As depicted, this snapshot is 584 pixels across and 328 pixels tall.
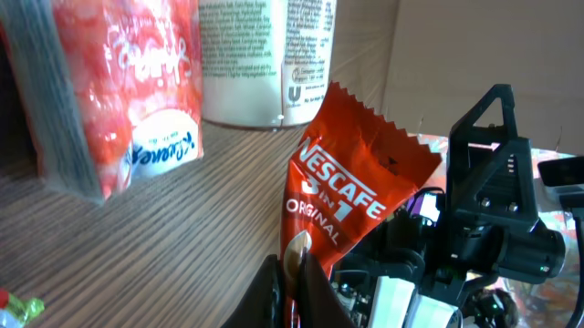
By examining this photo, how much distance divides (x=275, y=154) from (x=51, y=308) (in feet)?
0.56

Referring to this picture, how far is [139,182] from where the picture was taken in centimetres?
13.1

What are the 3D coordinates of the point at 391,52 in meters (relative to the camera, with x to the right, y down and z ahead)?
(0.228, -0.262, 0.684)

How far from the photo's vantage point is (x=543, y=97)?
62.8 centimetres

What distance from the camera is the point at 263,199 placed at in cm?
25.1

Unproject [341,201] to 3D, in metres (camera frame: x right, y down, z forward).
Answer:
(0.017, 0.013, 0.102)

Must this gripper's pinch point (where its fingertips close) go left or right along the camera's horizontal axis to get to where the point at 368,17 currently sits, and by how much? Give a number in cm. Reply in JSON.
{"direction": "right", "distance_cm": 11.0}

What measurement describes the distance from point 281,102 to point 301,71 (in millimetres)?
14

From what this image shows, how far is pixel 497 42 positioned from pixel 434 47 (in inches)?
4.75

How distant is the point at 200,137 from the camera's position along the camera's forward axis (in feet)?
0.35

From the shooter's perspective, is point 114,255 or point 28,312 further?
point 114,255

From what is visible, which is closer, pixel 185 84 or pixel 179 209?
pixel 185 84

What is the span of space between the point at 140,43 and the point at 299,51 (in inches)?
2.04

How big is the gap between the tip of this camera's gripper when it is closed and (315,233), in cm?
1.4

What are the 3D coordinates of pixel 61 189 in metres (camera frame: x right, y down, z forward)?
(-0.070, 0.007, 0.088)

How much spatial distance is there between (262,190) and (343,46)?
21.2cm

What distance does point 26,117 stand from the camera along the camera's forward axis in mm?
79

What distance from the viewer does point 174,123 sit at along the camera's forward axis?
9.6cm

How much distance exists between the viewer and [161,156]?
9.6cm

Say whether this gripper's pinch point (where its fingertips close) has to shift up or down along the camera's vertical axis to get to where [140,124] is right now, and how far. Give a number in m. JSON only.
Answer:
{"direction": "up", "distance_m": 0.046}

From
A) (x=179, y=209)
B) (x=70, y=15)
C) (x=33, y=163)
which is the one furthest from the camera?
(x=179, y=209)

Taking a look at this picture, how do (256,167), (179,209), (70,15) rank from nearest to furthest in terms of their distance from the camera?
1. (70,15)
2. (179,209)
3. (256,167)

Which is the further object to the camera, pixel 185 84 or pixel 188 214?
pixel 188 214

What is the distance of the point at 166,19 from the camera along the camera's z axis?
8.5cm

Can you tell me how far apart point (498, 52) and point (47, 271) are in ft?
2.58

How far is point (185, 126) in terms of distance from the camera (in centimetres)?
10.0

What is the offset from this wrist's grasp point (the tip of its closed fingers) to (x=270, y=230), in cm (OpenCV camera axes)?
(-2.1, 2.9, 18.9)
